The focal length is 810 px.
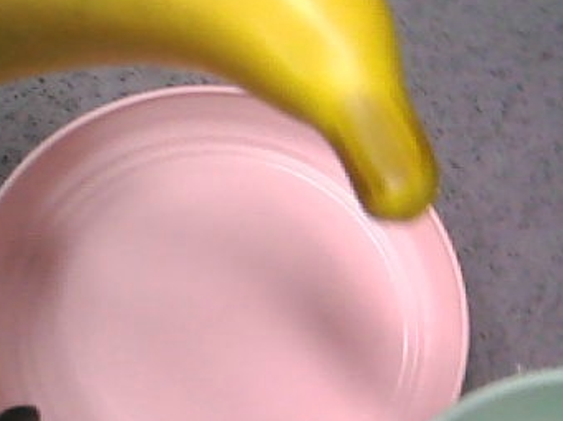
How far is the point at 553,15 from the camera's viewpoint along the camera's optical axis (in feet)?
1.555

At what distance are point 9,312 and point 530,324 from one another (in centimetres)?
22.4

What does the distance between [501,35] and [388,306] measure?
195mm

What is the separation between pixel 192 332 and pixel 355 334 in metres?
0.069

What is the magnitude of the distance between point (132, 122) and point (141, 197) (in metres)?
0.033

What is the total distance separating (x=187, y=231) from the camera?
355mm

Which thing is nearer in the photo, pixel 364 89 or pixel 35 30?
pixel 364 89

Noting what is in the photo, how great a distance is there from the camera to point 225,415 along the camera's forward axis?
12.48 inches

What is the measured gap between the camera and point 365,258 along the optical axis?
357 millimetres

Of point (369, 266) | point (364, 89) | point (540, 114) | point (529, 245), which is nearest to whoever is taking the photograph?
point (364, 89)

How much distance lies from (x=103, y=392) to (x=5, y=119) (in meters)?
0.137

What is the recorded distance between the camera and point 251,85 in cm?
17.1

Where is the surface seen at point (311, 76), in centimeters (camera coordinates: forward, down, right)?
(15.9, -2.6, 0.6)

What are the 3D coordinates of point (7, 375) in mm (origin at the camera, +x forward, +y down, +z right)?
(303, 61, -101)

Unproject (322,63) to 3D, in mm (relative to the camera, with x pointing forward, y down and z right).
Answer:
(158, -28, 8)

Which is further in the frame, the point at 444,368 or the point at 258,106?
the point at 258,106

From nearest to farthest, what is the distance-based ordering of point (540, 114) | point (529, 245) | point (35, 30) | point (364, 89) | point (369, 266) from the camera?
point (364, 89) → point (35, 30) → point (369, 266) → point (529, 245) → point (540, 114)

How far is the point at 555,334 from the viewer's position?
0.367 metres

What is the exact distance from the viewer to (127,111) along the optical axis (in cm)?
35.7

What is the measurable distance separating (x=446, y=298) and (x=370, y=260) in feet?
0.127

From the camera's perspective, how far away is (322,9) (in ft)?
0.525

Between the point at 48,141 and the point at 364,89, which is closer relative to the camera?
the point at 364,89

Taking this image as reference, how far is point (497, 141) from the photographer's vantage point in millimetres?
418
